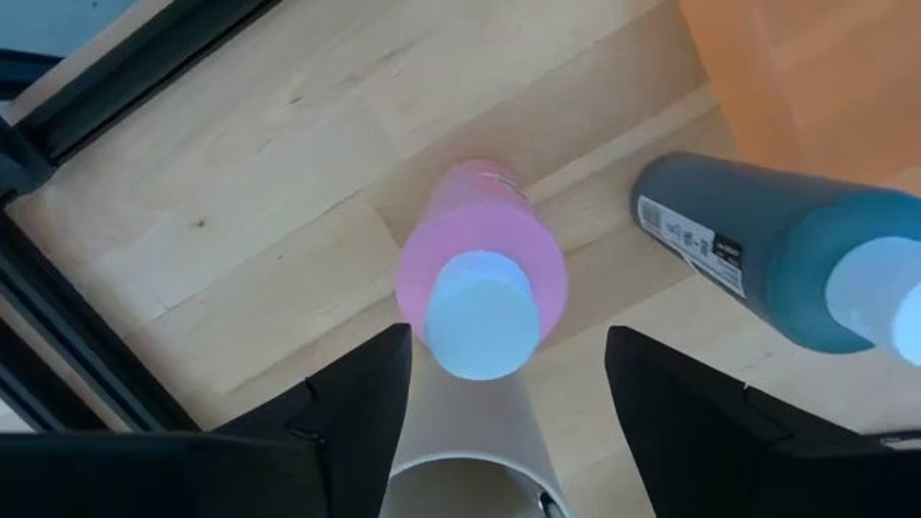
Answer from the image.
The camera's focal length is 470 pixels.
With only rightward moves allowed in the camera's view, which of the white cap near x=482, y=289 or the dark teal bottle near x=777, y=245 should be moved to close the gap between them?
the white cap
Turning the picture a quarter turn counterclockwise, is the dark teal bottle near x=777, y=245 then below or above the white cap near x=482, y=289?
above
